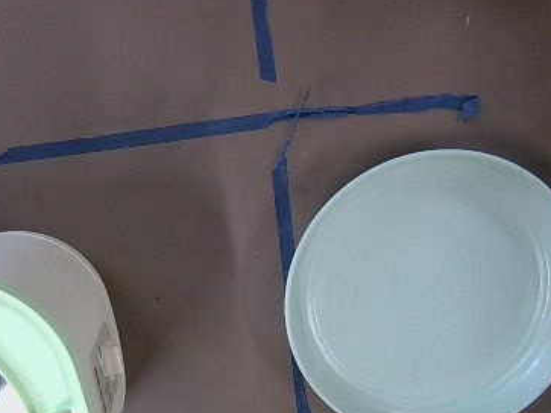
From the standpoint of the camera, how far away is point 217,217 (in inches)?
18.41

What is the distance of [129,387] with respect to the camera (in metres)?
0.48

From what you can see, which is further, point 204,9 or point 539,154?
point 539,154

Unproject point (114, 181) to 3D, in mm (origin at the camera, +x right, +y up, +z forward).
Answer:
(-106, 16, 458)

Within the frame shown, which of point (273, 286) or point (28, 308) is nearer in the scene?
point (28, 308)

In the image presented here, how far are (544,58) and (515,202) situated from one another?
0.09 m

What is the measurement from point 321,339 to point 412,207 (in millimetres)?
107

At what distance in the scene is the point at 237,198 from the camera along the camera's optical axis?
46.6cm

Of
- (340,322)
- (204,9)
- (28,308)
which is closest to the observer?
(28,308)

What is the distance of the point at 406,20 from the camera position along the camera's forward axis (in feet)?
1.49

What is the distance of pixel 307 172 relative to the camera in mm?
467

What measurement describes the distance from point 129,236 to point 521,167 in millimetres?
256

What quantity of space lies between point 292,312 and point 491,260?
139mm

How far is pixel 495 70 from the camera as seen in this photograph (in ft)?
1.53

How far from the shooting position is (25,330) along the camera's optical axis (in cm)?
30.8

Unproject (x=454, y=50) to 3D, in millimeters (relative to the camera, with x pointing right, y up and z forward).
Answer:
(113, 98, 461)

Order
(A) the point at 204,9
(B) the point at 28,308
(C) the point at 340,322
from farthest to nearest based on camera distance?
1. (C) the point at 340,322
2. (A) the point at 204,9
3. (B) the point at 28,308

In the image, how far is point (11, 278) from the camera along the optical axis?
323mm

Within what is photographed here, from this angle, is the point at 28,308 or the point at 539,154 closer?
the point at 28,308

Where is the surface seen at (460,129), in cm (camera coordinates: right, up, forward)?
(12.0, 4.9, 47.0)

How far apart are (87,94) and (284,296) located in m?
0.19

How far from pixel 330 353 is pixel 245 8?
0.23 metres

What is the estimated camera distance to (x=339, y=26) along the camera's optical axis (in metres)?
0.45
